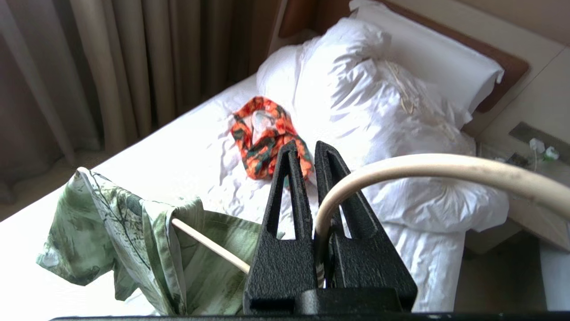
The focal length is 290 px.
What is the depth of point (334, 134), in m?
1.008
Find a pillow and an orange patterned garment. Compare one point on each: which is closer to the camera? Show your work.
Pillow: pixel (442, 61), depth ~ 121.1 cm
Orange patterned garment: pixel (264, 130), depth ~ 104.7 cm
Depths: 104.7 < 121.1
Closer to the camera: orange patterned garment
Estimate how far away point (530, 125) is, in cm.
148.9
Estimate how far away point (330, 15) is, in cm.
153.5
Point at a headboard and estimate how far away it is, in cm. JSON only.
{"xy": [313, 14], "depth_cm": 159.5}
